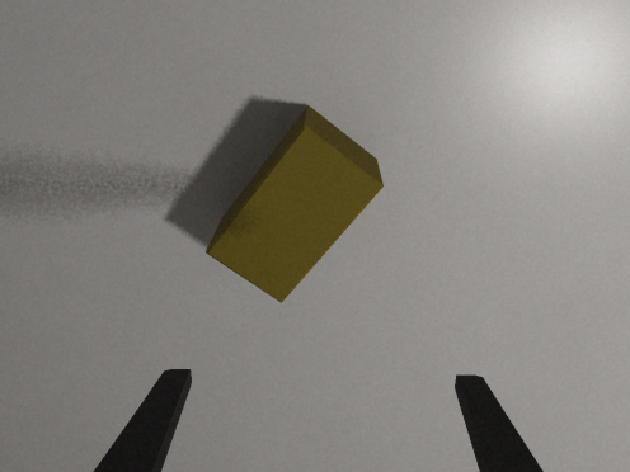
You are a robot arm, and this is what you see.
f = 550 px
(1) farther from camera: the block at (296, 206) or pixel (493, 242)?
Solution: pixel (493, 242)
(2) Estimate how far pixel (546, 111) lies from the block at (296, 206) in the physical scene. [cm] Just the number.
Solution: 13.5
(3) Estimate the distance between the camera and pixel (259, 339). [cm] Just the number.
Solution: 33.2
(4) What is the distance between the camera and pixel (215, 338)? [cm] Just the number.
Solution: 33.2
(5) Pixel (534, 95) is how far from the camera? [cm] Just the number.
Solution: 26.8
(6) I'm trying to tell which is farther from the camera, pixel (363, 382) or pixel (97, 149).
Solution: pixel (363, 382)
(7) From the camera, how far is pixel (546, 111)? [cm] Just the number.
Solution: 27.1
